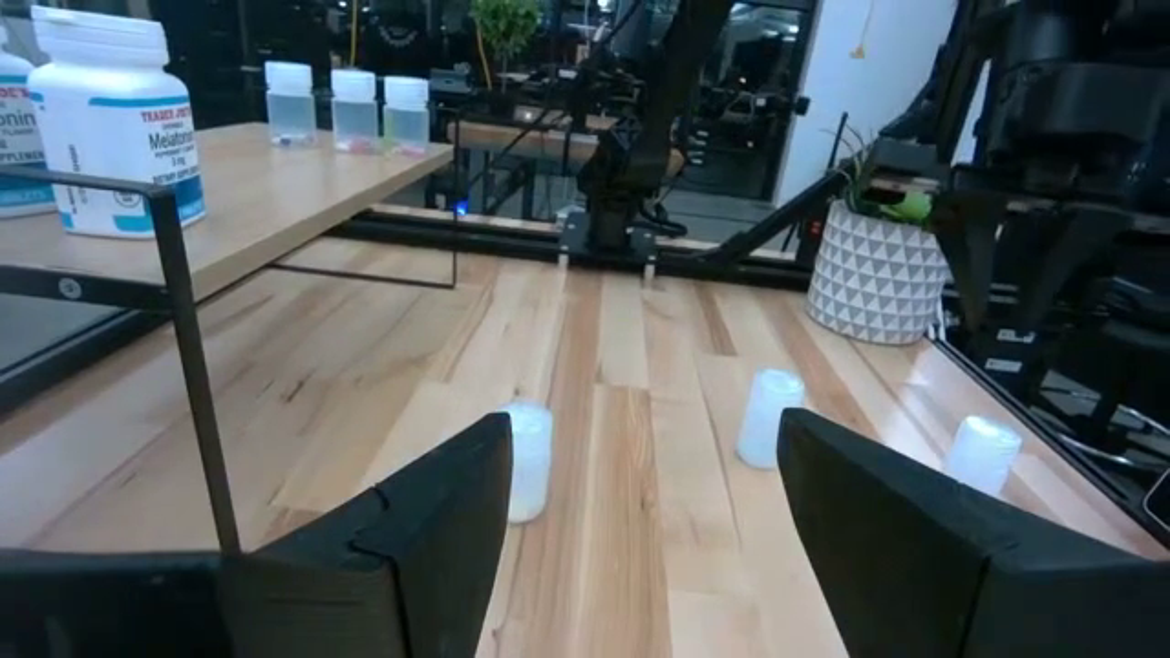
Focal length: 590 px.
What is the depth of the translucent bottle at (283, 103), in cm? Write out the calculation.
Physical size: about 3.4 cm
Edges: (267, 104), (312, 102)
Size in the image = sqrt((312 - 267)^2 + (104 - 102)^2) = 45 px
Distance from the camera = focal length * physical size / size in the image = 590 * 3.4 / 45 = 44.6 cm
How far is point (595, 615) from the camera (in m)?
0.275
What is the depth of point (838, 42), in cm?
384.0
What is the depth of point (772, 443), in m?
0.390
